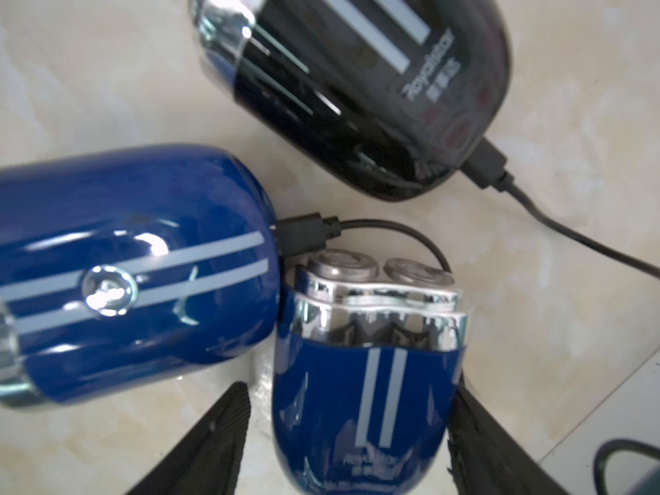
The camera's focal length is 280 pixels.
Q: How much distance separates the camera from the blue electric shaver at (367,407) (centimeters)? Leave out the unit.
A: 6.8
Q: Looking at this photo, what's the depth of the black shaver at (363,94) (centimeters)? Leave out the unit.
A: 5.8
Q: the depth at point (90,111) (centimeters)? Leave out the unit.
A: 8.3
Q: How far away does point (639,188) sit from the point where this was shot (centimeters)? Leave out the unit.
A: 9.9
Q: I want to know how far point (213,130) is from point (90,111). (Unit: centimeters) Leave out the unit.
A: 3.3
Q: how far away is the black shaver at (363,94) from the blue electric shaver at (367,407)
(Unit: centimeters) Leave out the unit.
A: 6.8
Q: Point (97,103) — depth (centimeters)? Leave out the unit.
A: 8.3
